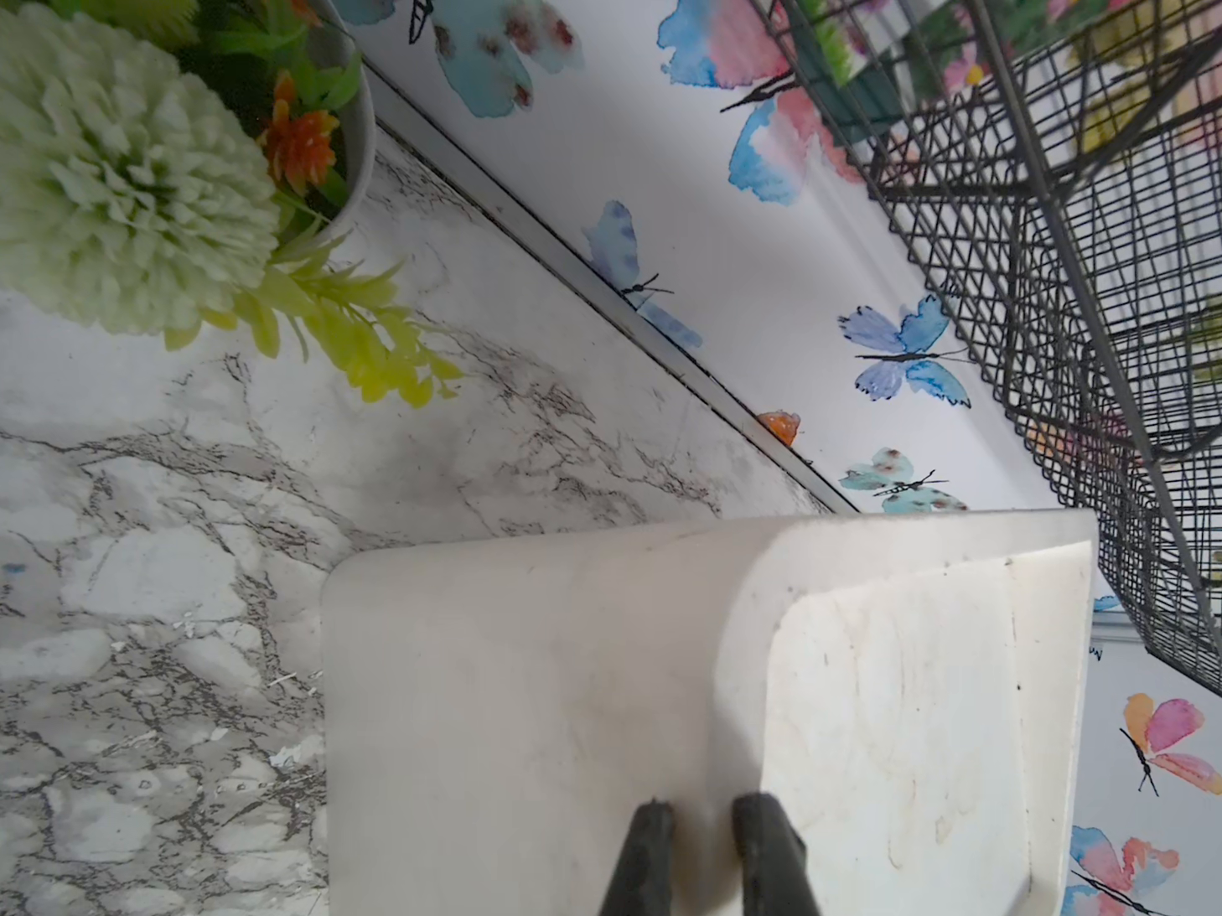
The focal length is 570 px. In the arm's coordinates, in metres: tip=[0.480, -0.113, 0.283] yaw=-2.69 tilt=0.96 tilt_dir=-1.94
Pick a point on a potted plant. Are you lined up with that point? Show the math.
Potted plant: pixel (139, 140)
Going straight down, the gripper lands at: (607, 796)
Error right in the image ≈ -0.074 m
Error up in the image ≈ 0.131 m
Image right, in the arm's axes = (cos(yaw), sin(yaw)) = (cos(-2.69), sin(-2.69)) = (-0.900, -0.436)
Image up, in the arm's axes = (-sin(yaw), cos(yaw)) = (0.436, -0.900)
Move = error right × image right + error up × image up = -0.074 × (-0.900, -0.436) + 0.131 × (0.436, -0.900) = (0.124, -0.086) m
Goal = tip + move = (0.480, -0.113) + (0.124, -0.086) = (0.604, -0.199) m
Distance to move = √(0.124² + (-0.086)²) = 0.151 m
Lined up (within 0.02 m)? 0.151 ≥ 0.02, so no
